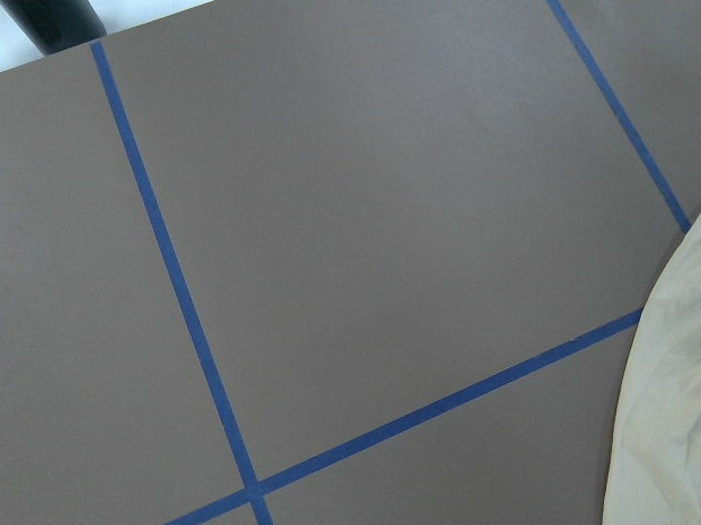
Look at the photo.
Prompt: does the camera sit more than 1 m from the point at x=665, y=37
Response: no

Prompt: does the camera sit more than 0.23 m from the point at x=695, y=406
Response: yes

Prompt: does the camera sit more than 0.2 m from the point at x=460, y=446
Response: yes

